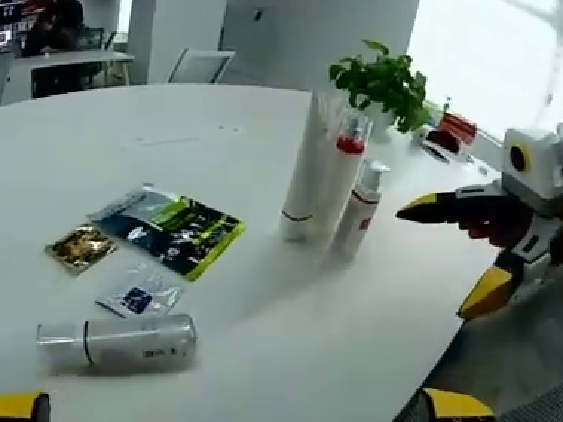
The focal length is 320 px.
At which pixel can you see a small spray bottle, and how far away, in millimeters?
[361, 210], 354 millimeters

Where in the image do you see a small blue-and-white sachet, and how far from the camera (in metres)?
(137, 299), 0.253 metres

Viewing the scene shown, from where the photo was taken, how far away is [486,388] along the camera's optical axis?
23.3 centimetres

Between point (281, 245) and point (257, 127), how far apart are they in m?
0.482

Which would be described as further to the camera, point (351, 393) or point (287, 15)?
point (287, 15)

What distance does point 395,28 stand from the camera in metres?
2.246

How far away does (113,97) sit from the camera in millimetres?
825

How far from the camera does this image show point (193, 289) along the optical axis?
0.283 m

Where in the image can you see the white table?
[18, 196]

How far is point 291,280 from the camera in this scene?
1.085ft

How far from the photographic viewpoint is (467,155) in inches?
55.31

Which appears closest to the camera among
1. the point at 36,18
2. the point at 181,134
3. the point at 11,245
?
the point at 11,245

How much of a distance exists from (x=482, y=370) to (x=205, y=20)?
3.248 metres

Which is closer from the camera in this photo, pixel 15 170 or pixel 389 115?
pixel 15 170

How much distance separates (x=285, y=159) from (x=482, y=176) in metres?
1.091

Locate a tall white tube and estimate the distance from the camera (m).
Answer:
(309,179), 0.349 m

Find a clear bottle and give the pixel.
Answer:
(116, 342)

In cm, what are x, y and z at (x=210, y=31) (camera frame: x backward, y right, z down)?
(-272.9, -62.9, -182.1)

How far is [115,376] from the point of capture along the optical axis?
185 millimetres

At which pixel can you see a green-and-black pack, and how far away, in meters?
[171, 229], 0.345 meters

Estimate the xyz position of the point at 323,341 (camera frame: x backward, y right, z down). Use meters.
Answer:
(-0.270, 0.041, 0.118)

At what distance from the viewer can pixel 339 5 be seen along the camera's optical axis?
249.2 centimetres

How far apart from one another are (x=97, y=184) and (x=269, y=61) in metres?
3.224
